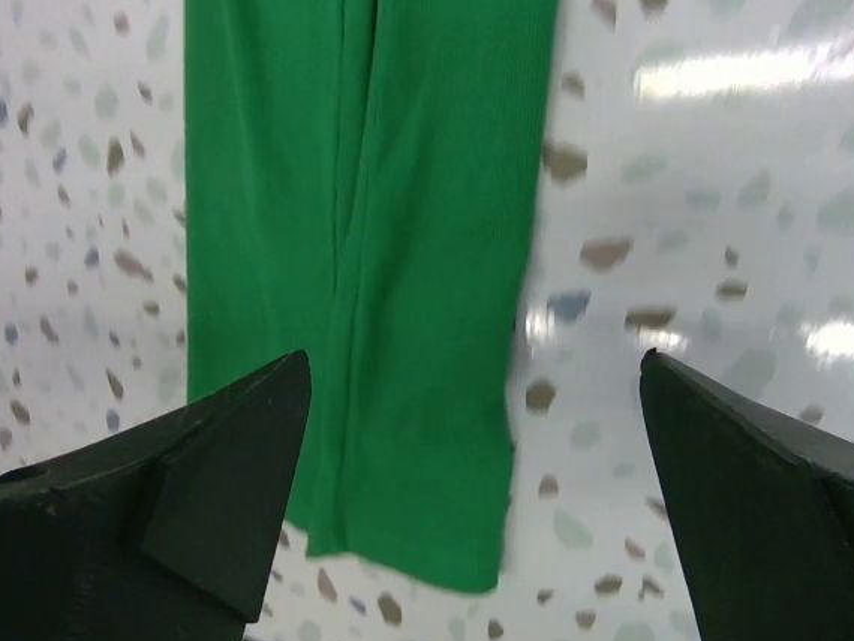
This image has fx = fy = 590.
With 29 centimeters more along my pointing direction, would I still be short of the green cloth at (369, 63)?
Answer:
no
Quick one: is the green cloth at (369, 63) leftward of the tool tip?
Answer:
yes
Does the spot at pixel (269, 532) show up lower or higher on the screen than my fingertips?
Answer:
lower
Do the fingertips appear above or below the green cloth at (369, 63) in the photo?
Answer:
below
